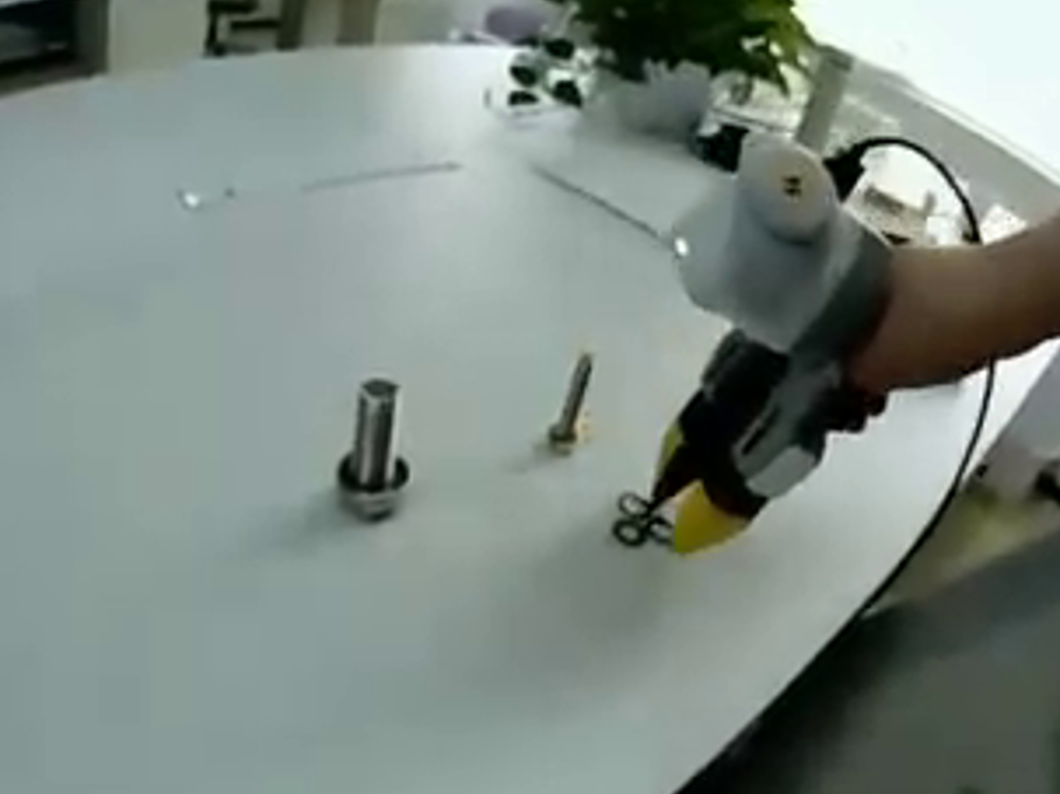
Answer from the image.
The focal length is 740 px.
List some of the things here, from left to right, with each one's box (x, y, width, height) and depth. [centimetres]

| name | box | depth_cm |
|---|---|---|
| large silver metal bolt | [336, 378, 73, 143] | 34.3 |
| gray mesh chair | [483, 3, 66, 42] | 312.5 |

